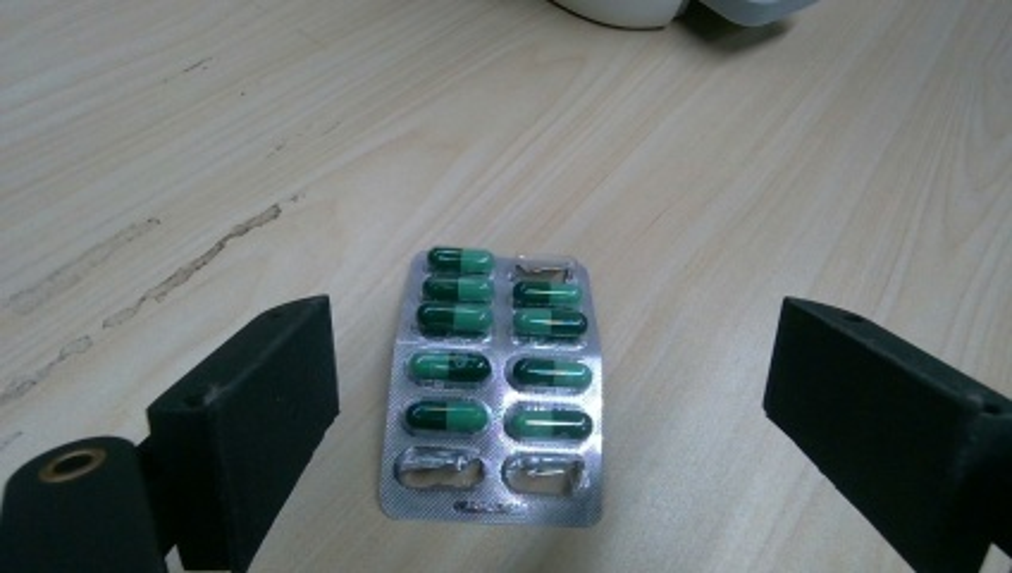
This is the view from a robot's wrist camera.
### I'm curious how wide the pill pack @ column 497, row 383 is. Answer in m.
0.06 m

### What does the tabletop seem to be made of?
Wood or wood-look laminate

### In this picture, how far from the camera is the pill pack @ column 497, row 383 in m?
The pill pack @ column 497, row 383 sits about 0.14 m away.

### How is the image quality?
Slightly soft and grainy

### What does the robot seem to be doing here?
The open gripper seems to be lining up to pick up the item on the table.

